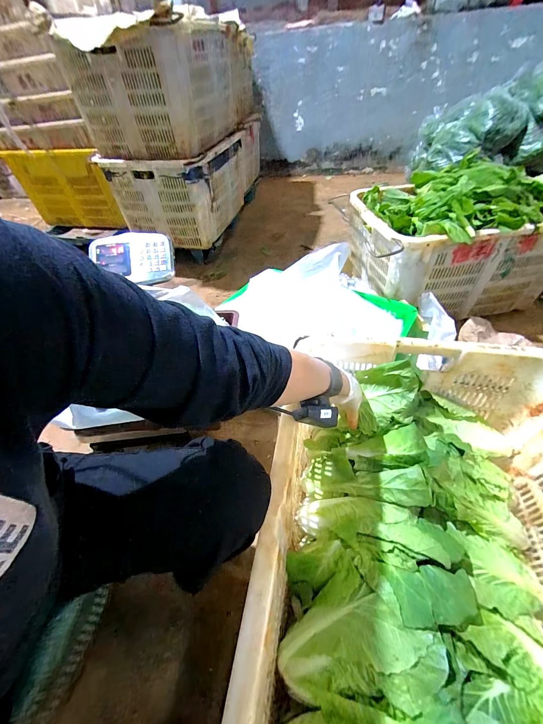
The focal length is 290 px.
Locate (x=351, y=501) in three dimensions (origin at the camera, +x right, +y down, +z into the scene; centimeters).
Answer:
(14.0, 24.7, 51.3)

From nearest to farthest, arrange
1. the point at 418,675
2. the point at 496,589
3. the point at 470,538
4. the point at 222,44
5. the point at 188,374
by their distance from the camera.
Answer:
the point at 188,374, the point at 418,675, the point at 496,589, the point at 470,538, the point at 222,44

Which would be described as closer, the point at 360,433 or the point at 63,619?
the point at 63,619

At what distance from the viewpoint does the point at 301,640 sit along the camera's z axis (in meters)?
0.400

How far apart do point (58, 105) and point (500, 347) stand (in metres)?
1.838

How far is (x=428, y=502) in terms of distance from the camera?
46.3 cm

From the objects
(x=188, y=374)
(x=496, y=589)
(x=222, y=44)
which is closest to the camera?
(x=188, y=374)

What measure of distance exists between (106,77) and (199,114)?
0.372 m

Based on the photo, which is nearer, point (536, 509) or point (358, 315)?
point (536, 509)

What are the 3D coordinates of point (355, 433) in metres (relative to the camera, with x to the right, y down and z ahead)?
(0.161, 0.138, 0.559)

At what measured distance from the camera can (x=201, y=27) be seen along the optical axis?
3.395 feet

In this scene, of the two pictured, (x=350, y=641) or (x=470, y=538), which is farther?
(x=470, y=538)

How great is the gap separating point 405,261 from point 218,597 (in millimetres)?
991

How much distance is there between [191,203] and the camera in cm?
117.1

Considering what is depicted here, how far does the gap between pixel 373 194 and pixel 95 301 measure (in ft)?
3.712

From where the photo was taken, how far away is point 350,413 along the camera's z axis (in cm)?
53.7

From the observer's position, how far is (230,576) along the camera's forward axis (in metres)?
0.621

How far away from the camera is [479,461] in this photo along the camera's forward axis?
52.9 cm

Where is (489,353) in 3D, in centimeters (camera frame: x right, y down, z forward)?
(38.0, -1.5, 50.7)

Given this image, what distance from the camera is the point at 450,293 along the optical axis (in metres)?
0.989

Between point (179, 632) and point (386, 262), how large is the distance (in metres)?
1.056

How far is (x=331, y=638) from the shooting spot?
0.389 metres

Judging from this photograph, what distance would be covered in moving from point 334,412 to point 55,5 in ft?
5.447
